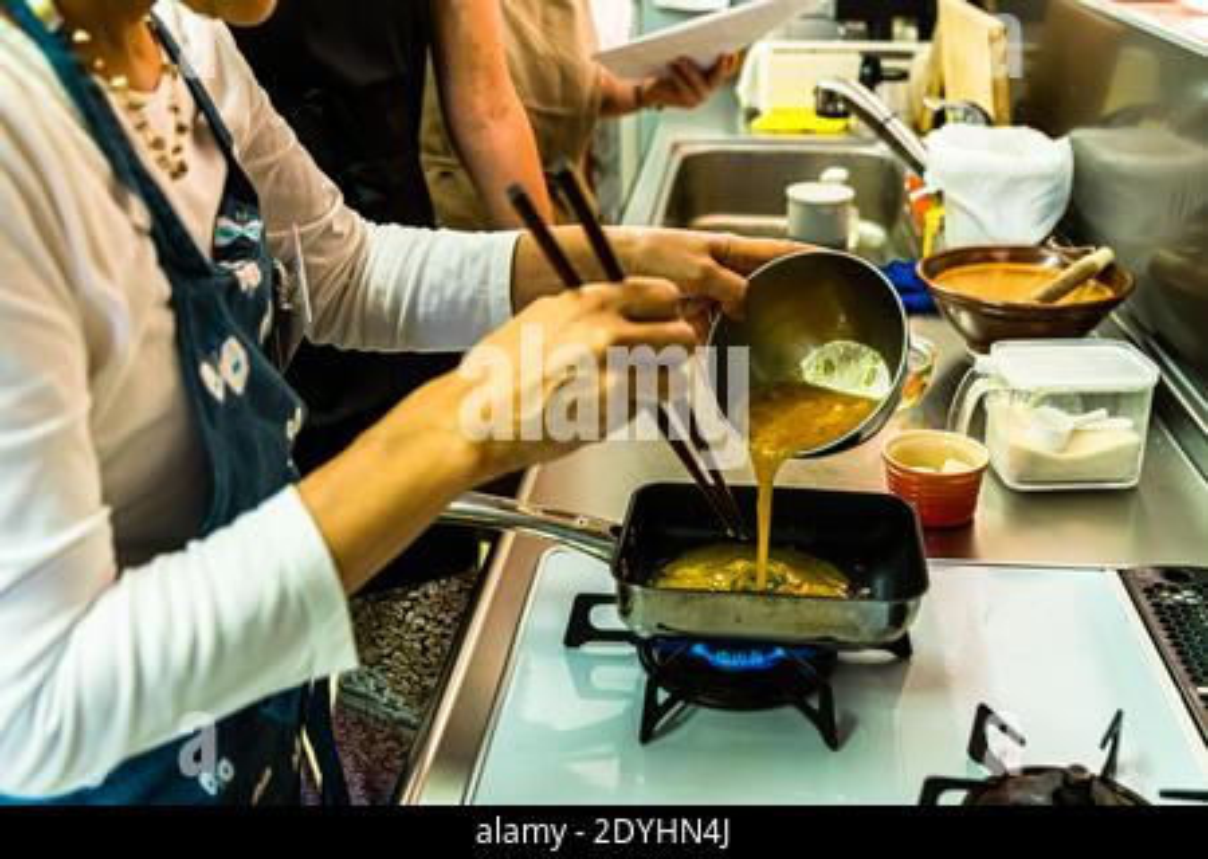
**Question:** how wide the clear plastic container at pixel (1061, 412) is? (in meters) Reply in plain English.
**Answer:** For the clear plastic container at pixel (1061, 412), the width is 0.143m.

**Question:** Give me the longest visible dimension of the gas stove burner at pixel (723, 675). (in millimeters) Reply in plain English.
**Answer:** In the real world, the longest dimension of the gas stove burner at pixel (723, 675) is about 211mm.

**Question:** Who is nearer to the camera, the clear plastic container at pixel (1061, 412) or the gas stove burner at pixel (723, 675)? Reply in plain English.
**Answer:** Out of the clear plastic container at pixel (1061, 412) and the gas stove burner at pixel (723, 675), closest to the camera is the gas stove burner.

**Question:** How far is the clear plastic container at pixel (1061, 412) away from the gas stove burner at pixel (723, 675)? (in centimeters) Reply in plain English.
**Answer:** The segment joining the clear plastic container at pixel (1061, 412) and the gas stove burner at pixel (723, 675) has a length of 38.8cm.

